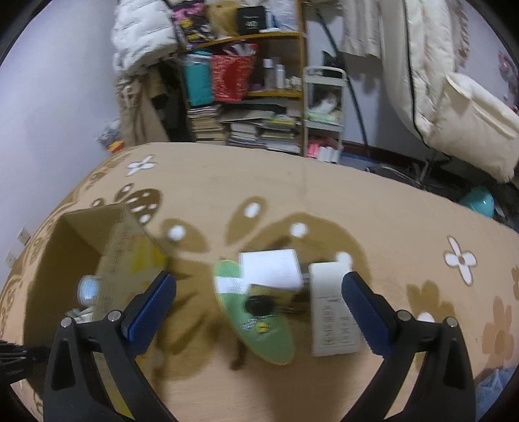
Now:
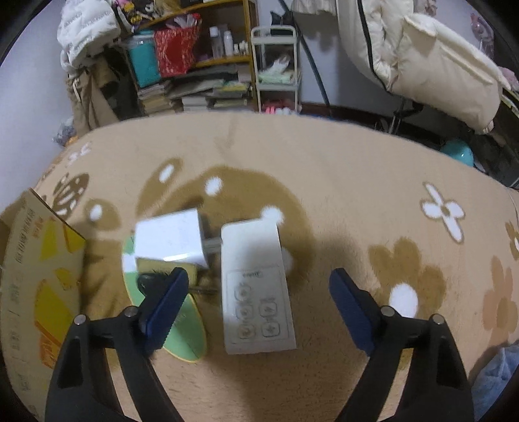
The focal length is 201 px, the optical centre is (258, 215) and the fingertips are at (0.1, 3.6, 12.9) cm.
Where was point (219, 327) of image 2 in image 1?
[305, 337]
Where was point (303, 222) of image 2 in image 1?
[365, 265]
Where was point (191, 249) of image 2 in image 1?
[292, 280]
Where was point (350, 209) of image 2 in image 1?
[396, 257]
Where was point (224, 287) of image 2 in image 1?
[313, 309]
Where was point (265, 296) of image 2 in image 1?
[343, 315]
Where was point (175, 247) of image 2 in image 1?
[278, 277]
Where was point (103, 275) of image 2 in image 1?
[191, 292]
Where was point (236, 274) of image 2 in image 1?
[322, 300]
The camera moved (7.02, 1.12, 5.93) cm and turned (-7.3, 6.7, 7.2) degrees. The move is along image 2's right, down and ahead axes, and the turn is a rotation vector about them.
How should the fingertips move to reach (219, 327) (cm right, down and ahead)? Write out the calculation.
Match in image 1: (305, 337)
Lens distortion: too large to triangulate
Estimated depth ≈ 13.5 cm
Right of the camera ≈ -3.0 cm
Down from the camera ≈ 8.6 cm
Offset = (right, down, depth) - fingertips = (-3.0, 8.6, 13.5) - (0.1, 3.6, 12.9) = (-3.1, 5.0, 0.6) cm
Between the fingers? no
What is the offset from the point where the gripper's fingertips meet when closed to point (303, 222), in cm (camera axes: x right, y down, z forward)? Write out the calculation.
Match in image 1: (365, 265)
Lens distortion: too large to triangulate
Estimated depth ≈ 17.9 cm
Right of the camera = (x - centre x) * depth / focal length = (303 - 258) * 17.9 / 201 = 4.0 cm
Down from the camera = (y - centre y) * depth / focal length = (222 - 215) * 17.9 / 201 = 0.6 cm
Offset = (right, down, depth) - fingertips = (4.0, 0.6, 17.9) - (0.1, 3.6, 12.9) = (3.9, -3.0, 5.0) cm
Between the fingers? no
